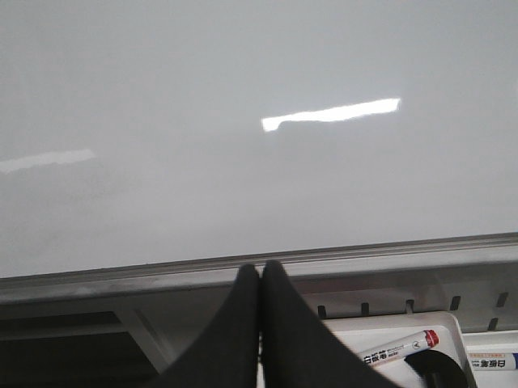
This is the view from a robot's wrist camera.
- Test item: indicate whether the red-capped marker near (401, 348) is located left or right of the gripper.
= right
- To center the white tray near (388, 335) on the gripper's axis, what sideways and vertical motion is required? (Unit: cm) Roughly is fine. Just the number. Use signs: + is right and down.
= [+13, +20]
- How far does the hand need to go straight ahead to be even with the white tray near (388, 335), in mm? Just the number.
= 212
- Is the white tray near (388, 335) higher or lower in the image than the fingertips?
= lower
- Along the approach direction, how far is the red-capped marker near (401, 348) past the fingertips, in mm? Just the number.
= 199
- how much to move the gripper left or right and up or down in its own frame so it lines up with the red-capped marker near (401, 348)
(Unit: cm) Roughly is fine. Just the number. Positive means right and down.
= [+13, +21]
